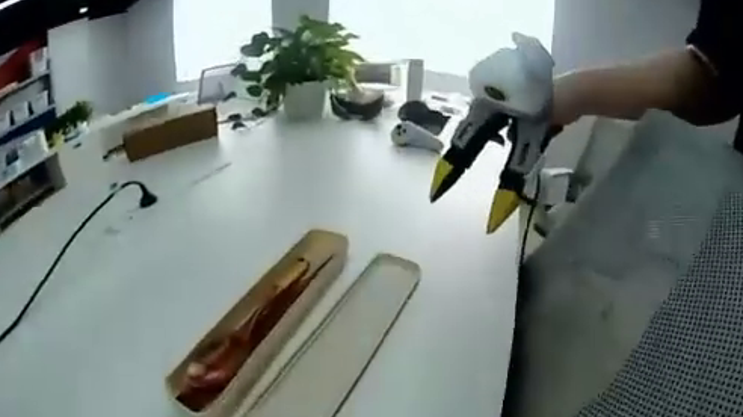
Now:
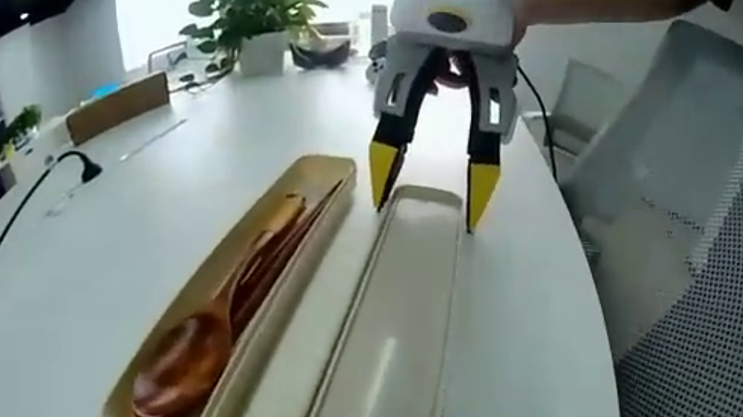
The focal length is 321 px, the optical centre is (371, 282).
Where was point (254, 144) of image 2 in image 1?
[283, 203]
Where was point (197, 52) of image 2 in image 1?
[245, 92]
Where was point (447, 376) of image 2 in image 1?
[370, 394]
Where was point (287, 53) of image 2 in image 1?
[327, 102]
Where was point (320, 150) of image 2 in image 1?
[332, 217]
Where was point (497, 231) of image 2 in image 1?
[444, 300]
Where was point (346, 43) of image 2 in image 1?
[381, 96]
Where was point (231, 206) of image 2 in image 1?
[259, 259]
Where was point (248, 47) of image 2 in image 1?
[291, 93]
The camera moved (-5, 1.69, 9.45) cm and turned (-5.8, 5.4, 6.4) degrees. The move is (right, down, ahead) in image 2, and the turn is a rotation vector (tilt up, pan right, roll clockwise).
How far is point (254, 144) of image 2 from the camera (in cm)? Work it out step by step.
Match in image 1: (283, 203)
Lens distortion: too large to triangulate
Estimated depth ≈ 33.6 cm
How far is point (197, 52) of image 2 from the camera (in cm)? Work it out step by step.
Match in image 1: (245, 92)
Lens distortion: too large to triangulate
Estimated depth ≈ 58.8 cm
